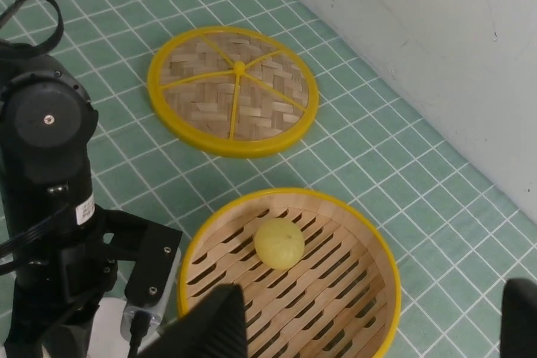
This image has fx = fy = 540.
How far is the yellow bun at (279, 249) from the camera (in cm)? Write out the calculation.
True size ~ 5.4 cm
Edge pixels: (279, 218), (279, 269)
Size in the image = 269 - 218 = 51 px
Distance = focal length * true size / size in the image = 540 * 5.4 / 51 = 57.2 cm
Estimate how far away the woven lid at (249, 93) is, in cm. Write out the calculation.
True size ~ 22.3 cm
Edge pixels: (149, 82), (317, 101)
Size in the image = sqrt((317 - 149)**2 + (101 - 82)**2) = 169 px
Distance = focal length * true size / size in the image = 540 * 22.3 / 169 = 71.3 cm
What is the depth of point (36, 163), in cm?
33.6
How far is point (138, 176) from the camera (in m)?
0.644
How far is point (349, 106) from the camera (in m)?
0.801
